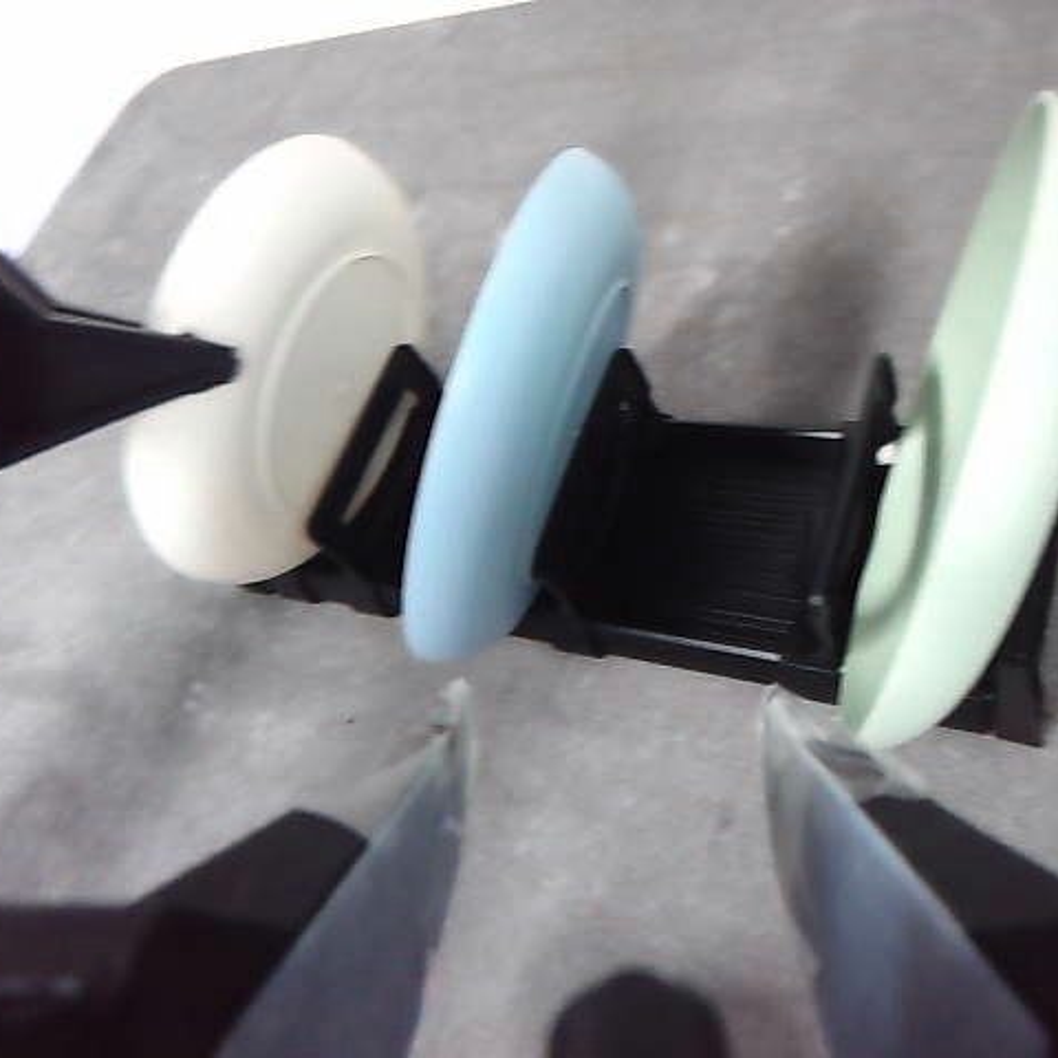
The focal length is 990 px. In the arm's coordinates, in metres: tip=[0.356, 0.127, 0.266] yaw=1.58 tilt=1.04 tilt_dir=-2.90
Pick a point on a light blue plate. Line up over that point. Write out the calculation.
Light blue plate: pixel (549, 318)
Going straight down, the gripper lands at: (885, 1029)
Offset right in the picture ≈ -0.049 m
Offset up in the picture ≈ 0.167 m
Picture right, in the arm's axes = (cos(yaw), sin(yaw)) = (cos(1.58), sin(1.58)) = (-0.009, 1.000)
Picture up, in the arm's axes = (-sin(yaw), cos(yaw)) = (-1.000, -0.009)
Move = offset right * picture right + offset up * picture up = -0.049 * (-0.009, 1.000) + 0.167 * (-1.000, -0.009) = (-0.167, -0.051) m
New position = tip + move = (0.356, 0.127) + (-0.167, -0.051) = (0.189, 0.076) m
Distance to move = sqrt((-0.167)^2 + (-0.051)^2) = 0.175 m
Already lined up (within 0.02 m)? 0.175 >= 0.02, so no
